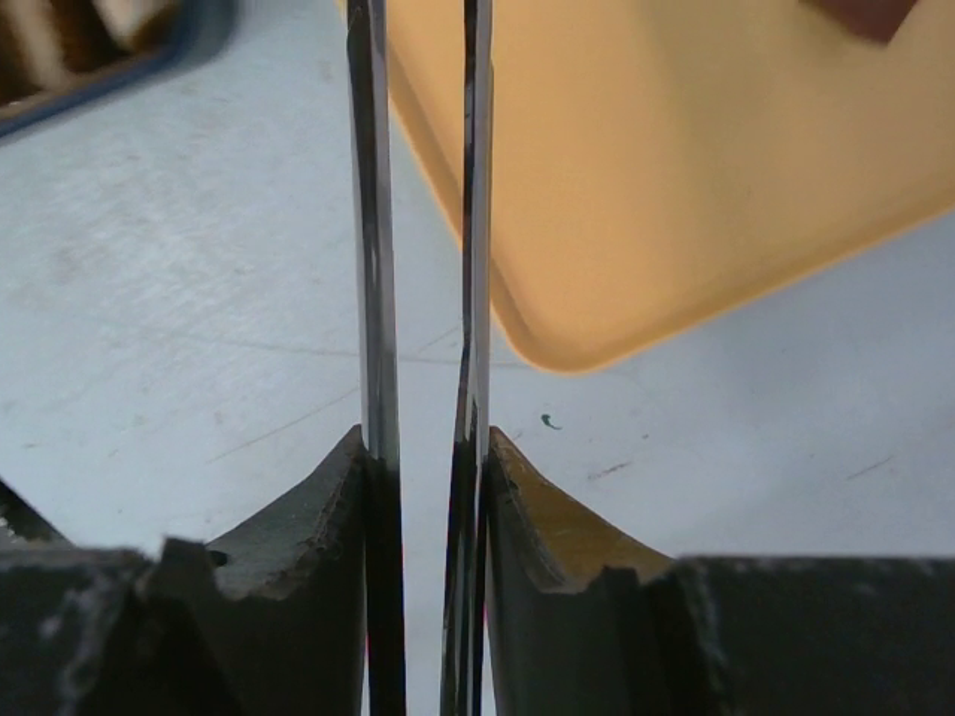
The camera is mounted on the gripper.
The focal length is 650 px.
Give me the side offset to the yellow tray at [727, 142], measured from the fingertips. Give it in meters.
The arm's lateral step to align the jaws with the yellow tray at [727, 142] is 0.124 meters to the right.
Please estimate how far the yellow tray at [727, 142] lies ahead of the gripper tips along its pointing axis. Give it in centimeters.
To be level with the yellow tray at [727, 142], the gripper must still advance 15.4 centimeters.
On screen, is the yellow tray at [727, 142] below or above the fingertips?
The yellow tray at [727, 142] appears above the fingertips in the image.
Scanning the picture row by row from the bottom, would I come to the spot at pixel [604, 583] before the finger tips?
Yes.
